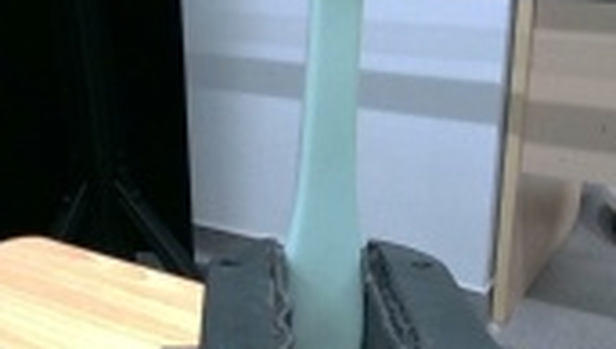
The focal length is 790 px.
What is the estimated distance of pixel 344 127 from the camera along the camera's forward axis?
98 mm

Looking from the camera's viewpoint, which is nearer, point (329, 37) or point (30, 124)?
point (329, 37)

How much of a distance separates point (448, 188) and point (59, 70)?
0.769 meters

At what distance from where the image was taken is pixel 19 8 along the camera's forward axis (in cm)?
147.2

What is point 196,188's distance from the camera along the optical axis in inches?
72.90

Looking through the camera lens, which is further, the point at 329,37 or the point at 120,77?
the point at 120,77

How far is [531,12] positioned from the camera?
53.52 inches

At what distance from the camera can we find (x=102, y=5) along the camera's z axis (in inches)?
56.62

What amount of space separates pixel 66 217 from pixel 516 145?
0.859 m

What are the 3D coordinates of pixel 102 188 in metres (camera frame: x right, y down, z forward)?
(-0.406, 0.029, 1.524)

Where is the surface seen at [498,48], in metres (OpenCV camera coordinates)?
(0.320, -0.210, 1.384)

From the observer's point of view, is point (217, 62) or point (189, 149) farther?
point (189, 149)

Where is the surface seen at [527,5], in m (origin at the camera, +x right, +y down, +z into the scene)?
(0.358, -0.275, 1.352)

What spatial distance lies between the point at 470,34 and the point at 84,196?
2.551 ft

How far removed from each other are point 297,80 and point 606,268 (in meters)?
0.810

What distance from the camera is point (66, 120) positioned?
1508mm

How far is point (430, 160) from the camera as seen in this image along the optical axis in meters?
1.506

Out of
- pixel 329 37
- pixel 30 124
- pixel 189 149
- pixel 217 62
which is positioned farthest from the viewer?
pixel 189 149

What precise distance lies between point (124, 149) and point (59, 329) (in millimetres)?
1144

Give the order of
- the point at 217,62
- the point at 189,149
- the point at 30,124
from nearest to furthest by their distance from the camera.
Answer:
1. the point at 30,124
2. the point at 217,62
3. the point at 189,149

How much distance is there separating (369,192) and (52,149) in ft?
2.139

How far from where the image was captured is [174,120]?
166.7cm

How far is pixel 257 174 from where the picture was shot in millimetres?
1741
